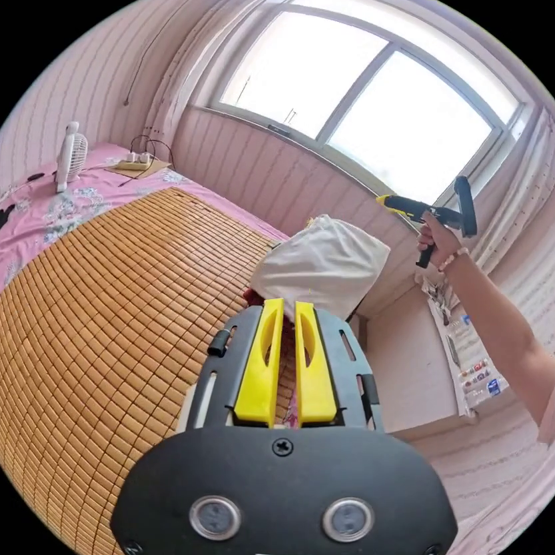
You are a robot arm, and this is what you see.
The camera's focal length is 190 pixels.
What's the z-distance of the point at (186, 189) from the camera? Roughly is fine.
It's about 959 mm away.
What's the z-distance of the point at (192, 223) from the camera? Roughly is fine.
It's about 763 mm away.
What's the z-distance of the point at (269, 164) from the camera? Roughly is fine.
It's about 1334 mm away.
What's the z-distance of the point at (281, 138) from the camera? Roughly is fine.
It's about 1209 mm away.
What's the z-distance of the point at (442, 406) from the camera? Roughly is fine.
It's about 625 mm away.
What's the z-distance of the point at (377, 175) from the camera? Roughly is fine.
It's about 1265 mm away.
